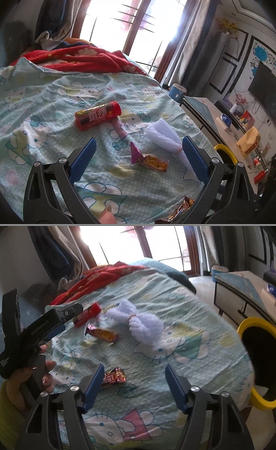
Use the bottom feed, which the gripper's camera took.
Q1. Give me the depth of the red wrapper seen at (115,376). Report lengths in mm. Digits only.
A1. 156

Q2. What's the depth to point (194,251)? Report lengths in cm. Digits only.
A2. 126.6

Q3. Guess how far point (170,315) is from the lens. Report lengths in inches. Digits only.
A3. 9.0

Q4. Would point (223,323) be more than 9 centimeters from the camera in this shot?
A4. yes

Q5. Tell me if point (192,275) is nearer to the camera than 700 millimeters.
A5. no

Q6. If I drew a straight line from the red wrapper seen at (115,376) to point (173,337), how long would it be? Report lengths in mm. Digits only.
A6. 116

